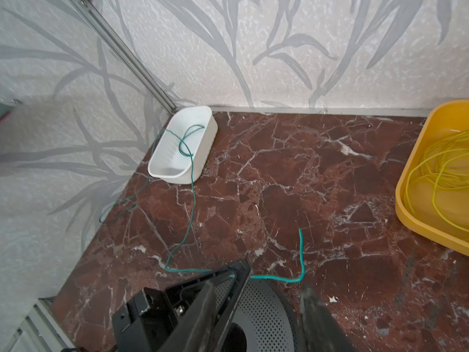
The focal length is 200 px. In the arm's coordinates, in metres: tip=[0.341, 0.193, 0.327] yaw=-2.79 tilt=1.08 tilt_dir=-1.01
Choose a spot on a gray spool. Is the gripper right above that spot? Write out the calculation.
Gray spool: at (264, 317)
Where the gripper would land: (317, 306)
Gap right in the picture: about -0.075 m
Gap up in the picture: about -0.013 m
Picture right, in the arm's axes = (cos(yaw), sin(yaw)) = (cos(-2.79), sin(-2.79)) = (-0.939, -0.344)
Picture up, in the arm's axes = (-sin(yaw), cos(yaw)) = (0.344, -0.939)
Move = gap right * picture right + gap up * picture up = -0.075 * (-0.939, -0.344) + (-0.013) * (0.344, -0.939) = (0.066, 0.038) m
New position = tip + move = (0.341, 0.193) + (0.066, 0.038) = (0.407, 0.231) m
Length of the move = sqrt(0.066^2 + 0.038^2) = 0.076 m
Lined up (within 0.02 m)? 0.076 >= 0.02, so no
